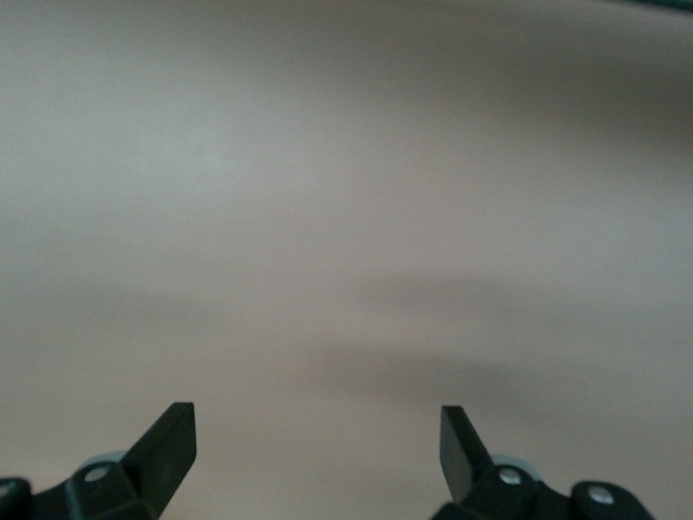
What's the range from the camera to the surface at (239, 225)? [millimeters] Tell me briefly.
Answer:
I'd say 385 millimeters.
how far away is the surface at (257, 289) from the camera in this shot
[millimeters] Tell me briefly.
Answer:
About 391 millimeters.
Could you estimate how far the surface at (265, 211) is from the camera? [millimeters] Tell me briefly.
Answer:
Depth: 384 millimeters.
